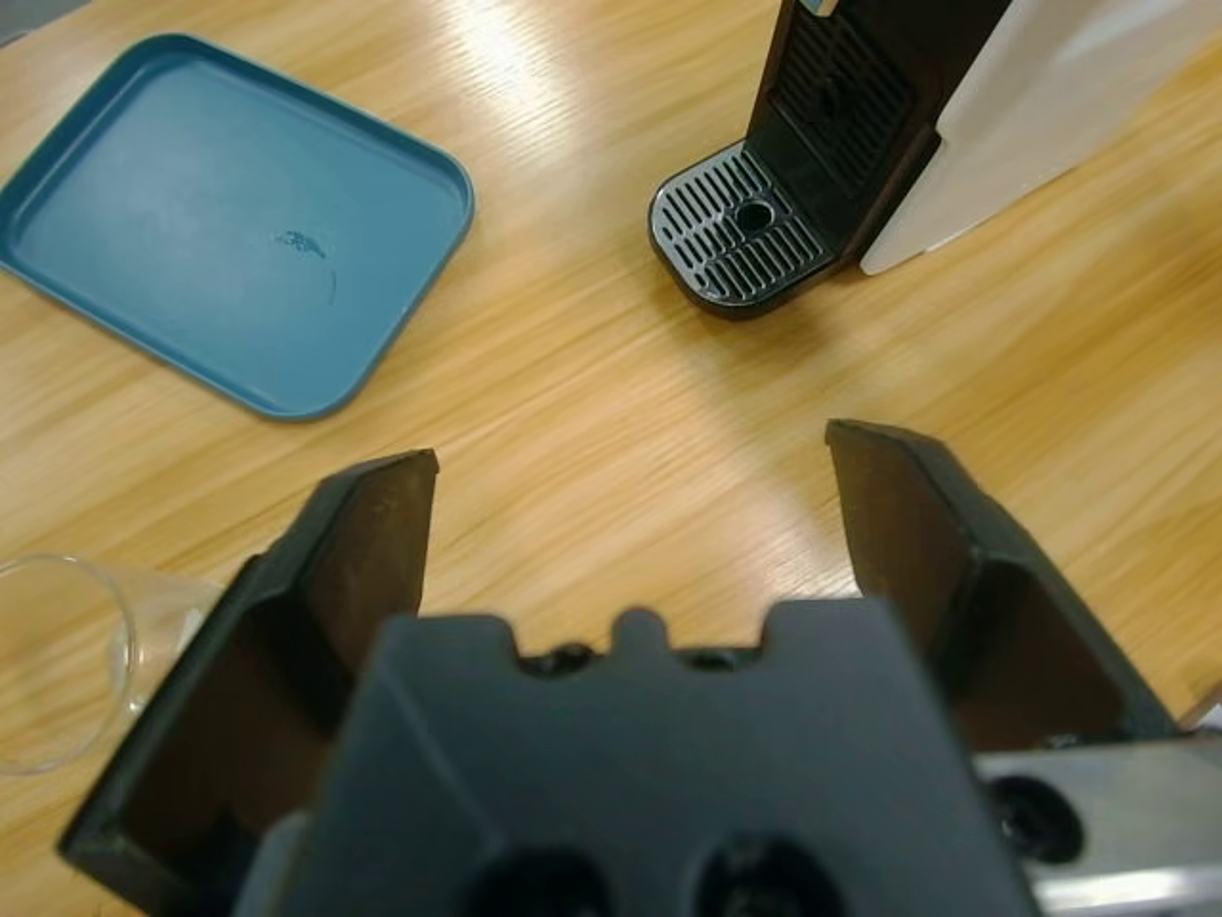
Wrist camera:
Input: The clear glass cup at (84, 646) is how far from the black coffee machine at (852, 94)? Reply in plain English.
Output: The black coffee machine at (852, 94) and the clear glass cup at (84, 646) sit about 41.7 centimeters from each other.
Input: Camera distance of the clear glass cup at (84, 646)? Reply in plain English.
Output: The camera's distance to the clear glass cup at (84, 646) comes out to 26.1 centimeters.
